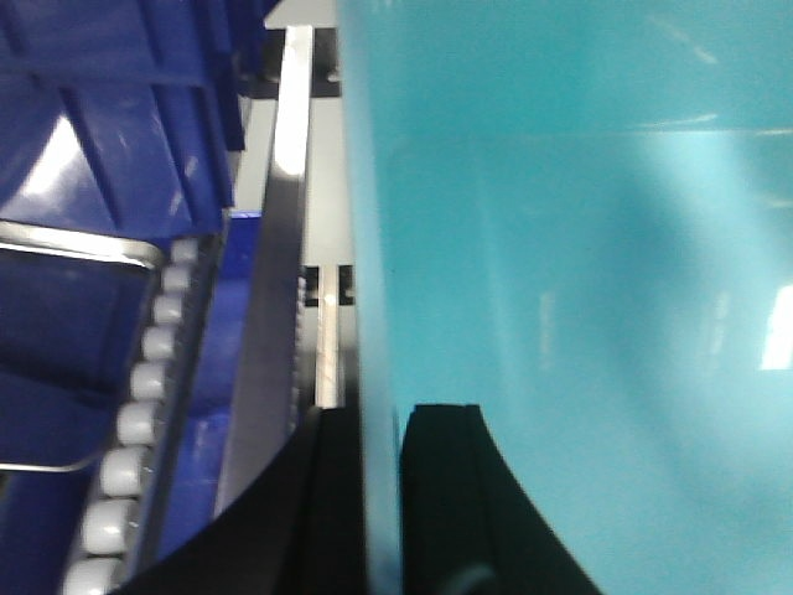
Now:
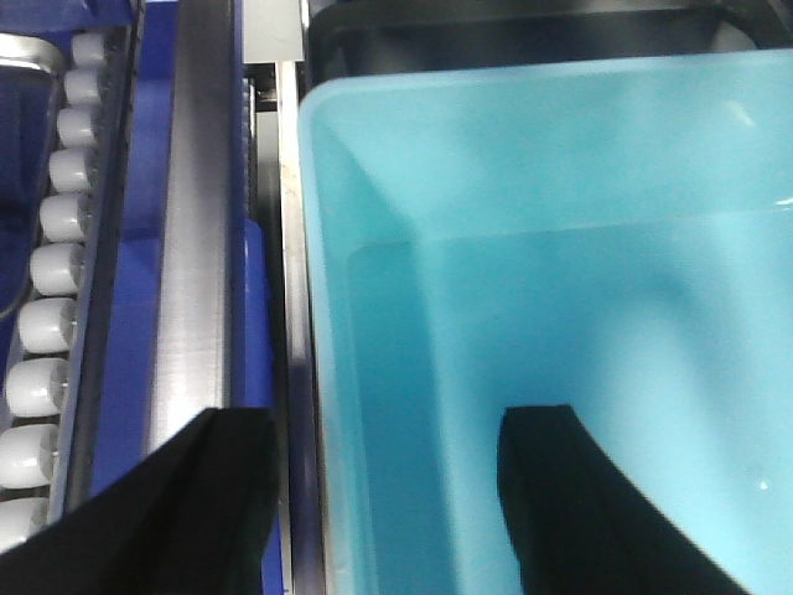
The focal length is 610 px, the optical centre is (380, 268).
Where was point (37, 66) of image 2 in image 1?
[141, 262]
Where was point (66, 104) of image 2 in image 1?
[161, 292]
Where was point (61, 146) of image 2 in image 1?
[154, 324]
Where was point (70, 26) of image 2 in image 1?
[171, 233]
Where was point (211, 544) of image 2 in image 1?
on the gripper
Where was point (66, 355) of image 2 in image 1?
[138, 497]
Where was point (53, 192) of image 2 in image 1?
[143, 360]
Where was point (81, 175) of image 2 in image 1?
[167, 347]
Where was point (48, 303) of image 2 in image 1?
[130, 451]
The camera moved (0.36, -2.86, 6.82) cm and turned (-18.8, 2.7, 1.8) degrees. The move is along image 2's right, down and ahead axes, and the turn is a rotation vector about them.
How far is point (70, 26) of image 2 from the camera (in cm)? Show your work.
Same point in image 1: (171, 233)
Lens distortion: small
Corrected for the turn = (171, 233) rotated by (18.8, -2.7, -1.8) degrees = (116, 26)
Disparity in x = 116 - 70 = 46 px
Pixels from centre = 116 - 380 = -264 px
Depth = (focal length · move right - pixels from centre · move ahead) / disparity = (610 · 0.36 - (-264) · 6.82) / 46 = (219.6 - (-1800.48)) / 46 = 2020.08 / 46 = 43.9 cm
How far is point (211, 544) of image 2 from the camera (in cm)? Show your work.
Same point in image 1: it moves with the camera, so can't triangulate
Estimated depth ≈ 7.7 cm
